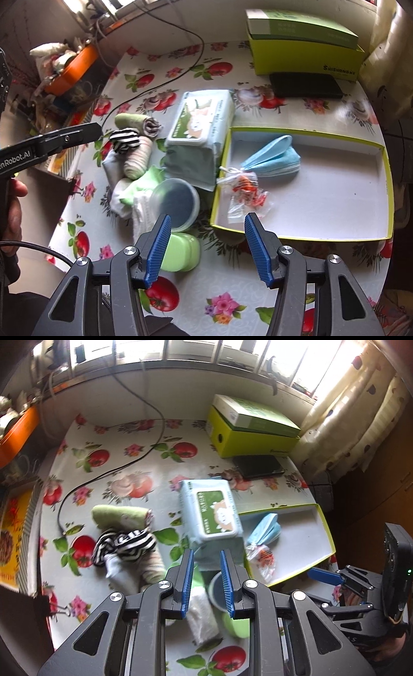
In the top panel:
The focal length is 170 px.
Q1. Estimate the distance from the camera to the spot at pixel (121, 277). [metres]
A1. roughly 0.054m

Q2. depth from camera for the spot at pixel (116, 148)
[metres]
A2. roughly 0.266m

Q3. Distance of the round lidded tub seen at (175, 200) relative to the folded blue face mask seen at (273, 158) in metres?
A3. roughly 0.146m

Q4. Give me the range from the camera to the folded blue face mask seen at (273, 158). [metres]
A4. roughly 0.225m

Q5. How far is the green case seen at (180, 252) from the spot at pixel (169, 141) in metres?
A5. roughly 0.153m

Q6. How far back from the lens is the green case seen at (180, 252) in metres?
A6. roughly 0.181m

